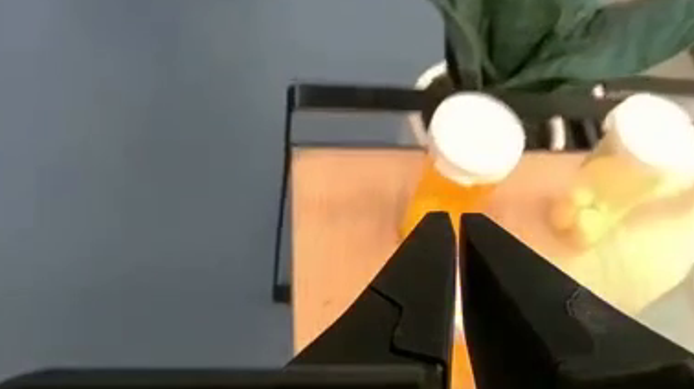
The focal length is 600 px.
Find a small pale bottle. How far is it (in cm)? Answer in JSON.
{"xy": [474, 129], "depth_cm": 17.2}
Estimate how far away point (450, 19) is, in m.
0.249
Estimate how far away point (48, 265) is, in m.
0.327
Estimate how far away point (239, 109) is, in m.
0.417
